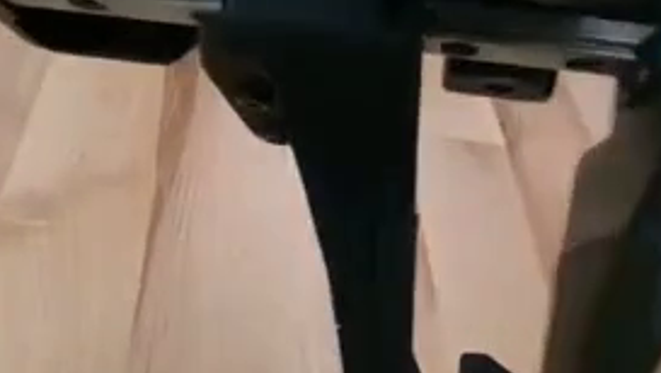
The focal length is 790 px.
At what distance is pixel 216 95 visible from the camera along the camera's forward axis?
319 mm

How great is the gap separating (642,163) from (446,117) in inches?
9.22

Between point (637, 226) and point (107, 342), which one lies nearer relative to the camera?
point (637, 226)

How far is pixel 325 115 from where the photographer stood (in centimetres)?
11.0

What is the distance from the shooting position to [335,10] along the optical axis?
0.351 ft

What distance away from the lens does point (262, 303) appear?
238mm

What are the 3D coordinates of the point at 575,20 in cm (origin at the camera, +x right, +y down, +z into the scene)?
(3.6, -2.4, 11.6)

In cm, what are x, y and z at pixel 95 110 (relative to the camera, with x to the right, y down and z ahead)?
(-8.6, -2.7, 29.5)

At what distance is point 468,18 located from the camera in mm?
117

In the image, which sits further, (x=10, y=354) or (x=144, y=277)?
(x=144, y=277)

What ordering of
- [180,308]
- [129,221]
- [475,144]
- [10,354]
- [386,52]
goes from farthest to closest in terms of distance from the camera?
[475,144]
[129,221]
[180,308]
[10,354]
[386,52]

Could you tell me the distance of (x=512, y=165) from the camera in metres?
0.323

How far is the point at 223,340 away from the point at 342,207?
0.122 m

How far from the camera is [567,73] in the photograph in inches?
15.61

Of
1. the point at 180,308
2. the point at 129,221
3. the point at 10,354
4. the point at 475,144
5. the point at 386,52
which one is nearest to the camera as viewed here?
the point at 386,52

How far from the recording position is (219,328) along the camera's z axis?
227mm

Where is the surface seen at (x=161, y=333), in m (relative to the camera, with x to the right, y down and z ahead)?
(-0.048, 0.042, 0.221)

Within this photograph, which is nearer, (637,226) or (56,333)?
(637,226)

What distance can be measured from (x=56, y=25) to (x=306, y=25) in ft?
0.173

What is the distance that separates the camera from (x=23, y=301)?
22.1 cm

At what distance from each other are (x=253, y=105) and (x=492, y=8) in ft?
0.124

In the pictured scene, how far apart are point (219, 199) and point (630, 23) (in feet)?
0.586

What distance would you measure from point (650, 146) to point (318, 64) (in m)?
0.048
